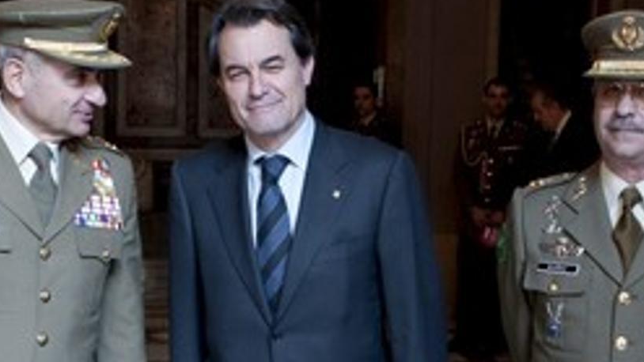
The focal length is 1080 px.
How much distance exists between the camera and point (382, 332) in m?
2.07

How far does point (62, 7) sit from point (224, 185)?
45 centimetres

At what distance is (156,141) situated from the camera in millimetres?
12766

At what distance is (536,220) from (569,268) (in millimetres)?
140

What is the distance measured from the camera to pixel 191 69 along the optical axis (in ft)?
42.2

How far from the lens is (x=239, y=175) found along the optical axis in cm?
203

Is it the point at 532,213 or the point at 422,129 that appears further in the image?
the point at 422,129

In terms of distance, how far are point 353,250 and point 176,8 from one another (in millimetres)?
11108

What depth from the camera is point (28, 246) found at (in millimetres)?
2013

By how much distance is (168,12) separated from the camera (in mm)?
12731

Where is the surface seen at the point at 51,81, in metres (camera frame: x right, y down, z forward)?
(-0.50, -0.19, 1.99)

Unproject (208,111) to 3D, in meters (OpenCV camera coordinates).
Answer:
(-1.37, -0.84, 12.95)

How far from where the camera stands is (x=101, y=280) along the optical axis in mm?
2097

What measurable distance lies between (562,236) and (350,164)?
47cm

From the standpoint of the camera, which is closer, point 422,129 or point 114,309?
point 114,309

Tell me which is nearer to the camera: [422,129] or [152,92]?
[422,129]

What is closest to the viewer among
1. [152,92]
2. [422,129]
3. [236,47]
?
[236,47]

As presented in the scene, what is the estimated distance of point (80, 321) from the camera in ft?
6.75

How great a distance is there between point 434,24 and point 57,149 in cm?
487

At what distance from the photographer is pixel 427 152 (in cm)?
679

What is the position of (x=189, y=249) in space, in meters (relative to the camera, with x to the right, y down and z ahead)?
(-0.25, 0.13, 2.05)

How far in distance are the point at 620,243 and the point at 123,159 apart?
39.7 inches

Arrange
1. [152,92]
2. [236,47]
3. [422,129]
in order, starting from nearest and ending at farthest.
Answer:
[236,47] < [422,129] < [152,92]
